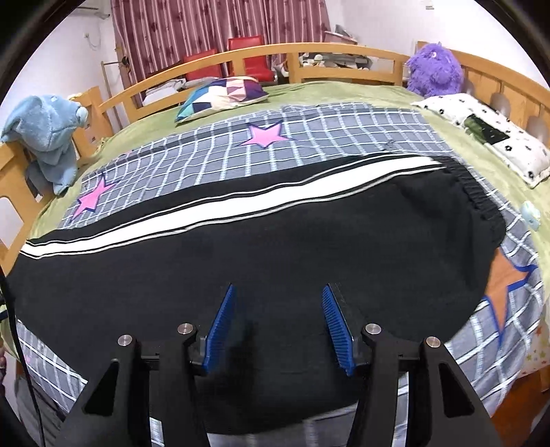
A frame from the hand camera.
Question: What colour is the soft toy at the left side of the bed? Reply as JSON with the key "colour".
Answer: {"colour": "light blue"}

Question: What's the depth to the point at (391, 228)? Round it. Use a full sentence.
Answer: The point at (391, 228) has a depth from the camera of 19 centimetres.

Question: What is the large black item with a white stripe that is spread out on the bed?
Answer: It is a pair of black shorts with a white stripe along the waistband.

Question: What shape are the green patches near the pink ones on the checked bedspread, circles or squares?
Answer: The pink patches are stars; no green patches are visible.

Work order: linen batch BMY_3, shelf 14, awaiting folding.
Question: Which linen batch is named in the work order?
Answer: BMY_3

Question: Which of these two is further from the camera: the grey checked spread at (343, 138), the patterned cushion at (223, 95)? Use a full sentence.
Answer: Of the grey checked spread at (343, 138) and the patterned cushion at (223, 95), the one sitting further away is the patterned cushion.

